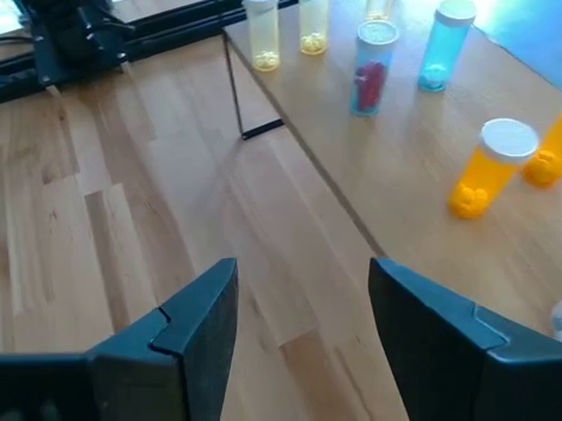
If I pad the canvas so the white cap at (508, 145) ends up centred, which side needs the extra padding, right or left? right
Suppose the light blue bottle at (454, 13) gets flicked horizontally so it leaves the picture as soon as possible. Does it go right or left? right
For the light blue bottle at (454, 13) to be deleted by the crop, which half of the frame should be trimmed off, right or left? right
